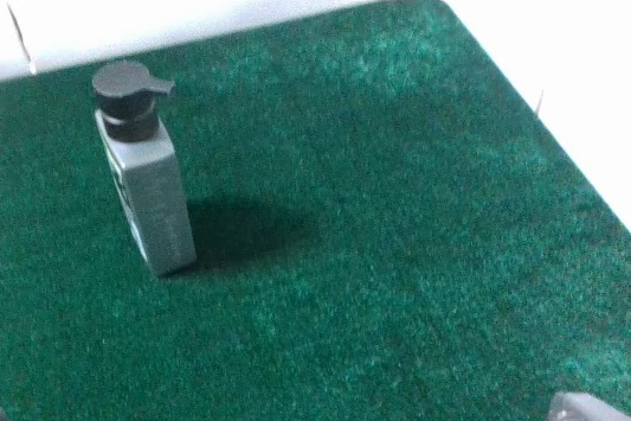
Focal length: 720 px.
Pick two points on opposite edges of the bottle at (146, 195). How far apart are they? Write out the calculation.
Actual size: about 14.2 cm
Edge pixels: (129, 61), (156, 274)
Size in pixels = sqrt((156 - 129)^2 + (274 - 61)^2) = 215 px
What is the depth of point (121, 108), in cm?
40.6
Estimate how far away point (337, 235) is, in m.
0.51
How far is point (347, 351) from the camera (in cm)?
44.6
